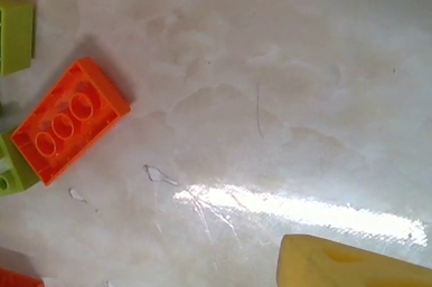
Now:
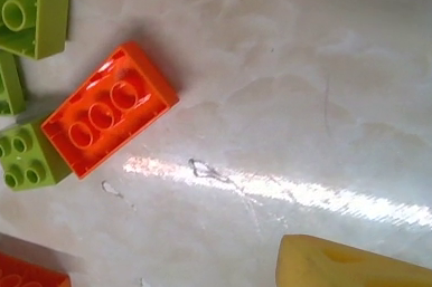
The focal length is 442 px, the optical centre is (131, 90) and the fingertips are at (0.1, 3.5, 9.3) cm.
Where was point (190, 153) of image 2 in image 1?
[144, 159]
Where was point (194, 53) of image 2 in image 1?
[143, 66]
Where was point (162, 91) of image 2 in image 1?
[114, 101]
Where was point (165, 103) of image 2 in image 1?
[116, 112]
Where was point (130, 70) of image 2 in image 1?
[86, 83]
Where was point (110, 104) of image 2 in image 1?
[70, 115]
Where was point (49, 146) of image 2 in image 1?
[18, 155]
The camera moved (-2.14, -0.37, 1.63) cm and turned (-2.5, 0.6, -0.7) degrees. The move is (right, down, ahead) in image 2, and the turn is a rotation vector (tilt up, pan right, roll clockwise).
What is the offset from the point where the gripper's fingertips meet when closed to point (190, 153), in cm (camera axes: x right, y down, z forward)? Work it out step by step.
Match in image 1: (144, 159)
Lens distortion: small
Without the rotation = (144, 159) rotated by (2.5, -0.6, 0.7) degrees = (139, 139)
Shift in x = 139 − 190 = -51 px
Pixels from centre = 139 − 131 = 8 px
Depth = (focal length × move right − pixels from centre × move ahead) ÷ shift = (442 × (-2.14) − 8 × 1.63) ÷ (-51) = (-945.88 − 13.04) ÷ (-51) = -958.92 ÷ (-51) = 18.8 cm
Right of the camera = (x − centre x) × depth ÷ focal length = (190 − 131) × 18.8 ÷ 442 = 2.5 cm
Down from the camera = (y − centre y) × depth ÷ focal length = (153 − 90) × 18.8 ÷ 442 = 2.7 cm
Offset = (right, down, depth) − fingertips = (2.5, 2.7, 18.8) − (0.1, 3.5, 9.3) = (2.4, -0.8, 9.5) cm
Between the fingers? no
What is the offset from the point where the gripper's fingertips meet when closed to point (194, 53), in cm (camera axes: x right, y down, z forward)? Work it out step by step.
Match in image 1: (143, 66)
Lens distortion: small
Without the rotation = (143, 66) rotated by (2.5, -0.6, 0.7) degrees = (139, 47)
Shift in x = 139 − 194 = -55 px
Pixels from centre = 139 − 131 = 8 px
Depth = (focal length × move right − pixels from centre × move ahead) ÷ shift = (442 × (-2.14) − 8 × 1.63) ÷ (-55) = (-945.88 − 13.04) ÷ (-55) = -958.92 ÷ (-55) = 17.4 cm
Right of the camera = (x − centre x) × depth ÷ focal length = (194 − 131) × 17.4 ÷ 442 = 2.5 cm
Down from the camera = (y − centre y) × depth ÷ focal length = (53 − 90) × 17.4 ÷ 442 = -1.5 cm
Offset = (right, down, depth) − fingertips = (2.5, -1.5, 17.4) − (0.1, 3.5, 9.3) = (2.4, -5.0, 8.1) cm
Between the fingers? no
